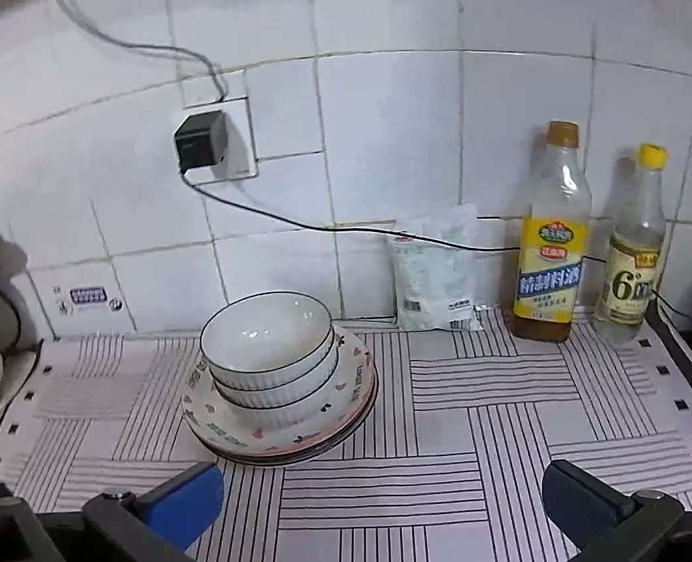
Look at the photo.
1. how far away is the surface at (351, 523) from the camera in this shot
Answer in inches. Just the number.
15.1
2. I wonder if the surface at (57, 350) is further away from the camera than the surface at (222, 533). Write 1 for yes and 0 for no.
1
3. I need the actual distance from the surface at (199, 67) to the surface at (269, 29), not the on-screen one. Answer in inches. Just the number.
3.3
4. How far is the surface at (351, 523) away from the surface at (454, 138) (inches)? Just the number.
16.0
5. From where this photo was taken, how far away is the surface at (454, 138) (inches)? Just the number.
20.6
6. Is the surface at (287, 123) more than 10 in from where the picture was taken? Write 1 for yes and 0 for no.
1
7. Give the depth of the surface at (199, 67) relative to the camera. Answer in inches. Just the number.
19.0
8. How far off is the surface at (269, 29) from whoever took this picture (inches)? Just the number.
18.3
